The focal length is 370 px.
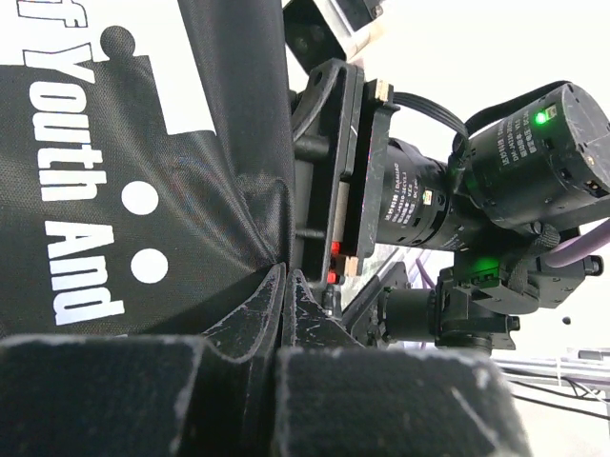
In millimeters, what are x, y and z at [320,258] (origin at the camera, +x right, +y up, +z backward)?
(7, -12, -163)

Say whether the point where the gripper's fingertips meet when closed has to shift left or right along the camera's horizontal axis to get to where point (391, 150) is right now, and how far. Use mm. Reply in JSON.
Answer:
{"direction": "right", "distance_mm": 53}

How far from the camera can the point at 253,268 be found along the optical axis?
148 mm

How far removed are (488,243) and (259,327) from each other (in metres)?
0.199

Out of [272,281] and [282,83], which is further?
[282,83]

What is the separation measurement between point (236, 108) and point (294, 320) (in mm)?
111

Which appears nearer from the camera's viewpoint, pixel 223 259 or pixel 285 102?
pixel 223 259

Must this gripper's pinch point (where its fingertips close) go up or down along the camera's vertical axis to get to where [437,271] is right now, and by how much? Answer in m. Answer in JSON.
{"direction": "down", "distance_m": 0.058}

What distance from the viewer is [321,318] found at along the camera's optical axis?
0.092 m

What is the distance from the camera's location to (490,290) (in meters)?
0.232

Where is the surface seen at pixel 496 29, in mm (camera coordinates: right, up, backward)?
(285, 299, -546)

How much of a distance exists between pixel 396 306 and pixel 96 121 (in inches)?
14.74

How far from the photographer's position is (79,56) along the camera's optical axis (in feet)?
0.439

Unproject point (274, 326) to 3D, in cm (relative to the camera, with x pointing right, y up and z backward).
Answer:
(-0.7, -2.2, -8.8)

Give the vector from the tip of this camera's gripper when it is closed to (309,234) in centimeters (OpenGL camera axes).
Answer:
(0.8, 1.6, -1.6)

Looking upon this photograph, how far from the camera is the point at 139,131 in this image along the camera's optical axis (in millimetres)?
143

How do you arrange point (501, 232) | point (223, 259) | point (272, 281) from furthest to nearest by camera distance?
point (501, 232) > point (223, 259) > point (272, 281)

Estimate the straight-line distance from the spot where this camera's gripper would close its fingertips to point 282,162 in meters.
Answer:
0.047

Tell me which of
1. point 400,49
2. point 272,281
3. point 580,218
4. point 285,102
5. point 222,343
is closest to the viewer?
point 222,343

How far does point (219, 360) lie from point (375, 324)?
16.24 inches

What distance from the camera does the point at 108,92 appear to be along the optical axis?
5.50 inches

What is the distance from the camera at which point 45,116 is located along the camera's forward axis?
0.128m

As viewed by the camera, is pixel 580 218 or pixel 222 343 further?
pixel 580 218

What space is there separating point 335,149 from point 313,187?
0.020 meters

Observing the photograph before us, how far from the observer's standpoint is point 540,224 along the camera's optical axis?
206mm

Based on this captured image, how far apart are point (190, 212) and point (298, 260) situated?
5.3 centimetres

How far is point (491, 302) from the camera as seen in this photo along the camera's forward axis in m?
0.246
